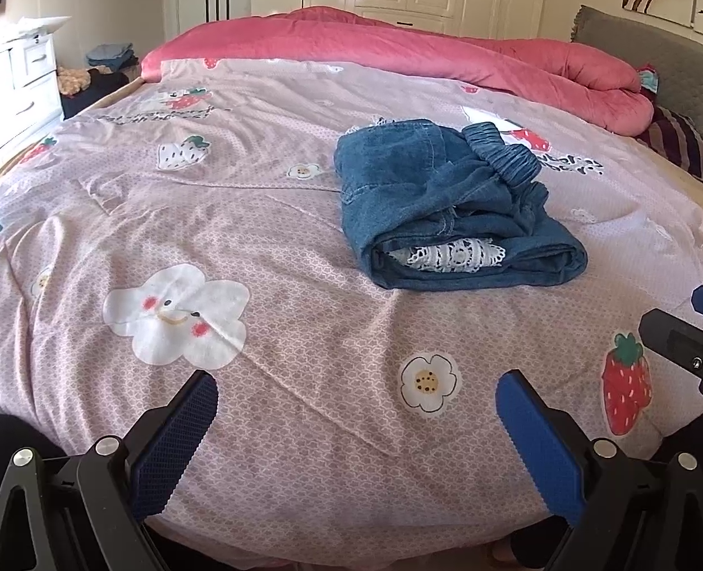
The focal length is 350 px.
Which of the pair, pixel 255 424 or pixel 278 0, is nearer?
pixel 255 424

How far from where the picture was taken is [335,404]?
0.541ft

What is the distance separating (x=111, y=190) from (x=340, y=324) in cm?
28.1

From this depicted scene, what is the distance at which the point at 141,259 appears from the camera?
213mm

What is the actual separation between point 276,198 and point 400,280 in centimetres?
13.7

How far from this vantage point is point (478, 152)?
0.826 feet

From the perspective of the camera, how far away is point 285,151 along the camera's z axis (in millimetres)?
354

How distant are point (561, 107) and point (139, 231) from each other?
0.943 m

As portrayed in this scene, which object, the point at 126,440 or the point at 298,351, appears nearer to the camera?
the point at 126,440

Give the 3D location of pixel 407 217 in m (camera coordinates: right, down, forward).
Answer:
(0.031, -0.038, 0.189)

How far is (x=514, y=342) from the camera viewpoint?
0.620 feet

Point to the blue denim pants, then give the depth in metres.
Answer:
(444, 209), 0.198 metres

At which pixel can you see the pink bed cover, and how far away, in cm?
(298, 338), 18.4 cm

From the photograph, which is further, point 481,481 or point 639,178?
point 639,178

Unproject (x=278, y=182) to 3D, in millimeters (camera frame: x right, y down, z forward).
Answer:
(-68, -96, 305)

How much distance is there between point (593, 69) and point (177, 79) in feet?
4.241

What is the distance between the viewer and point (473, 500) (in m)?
0.150

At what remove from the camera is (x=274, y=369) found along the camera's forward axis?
173 mm

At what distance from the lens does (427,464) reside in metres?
0.153
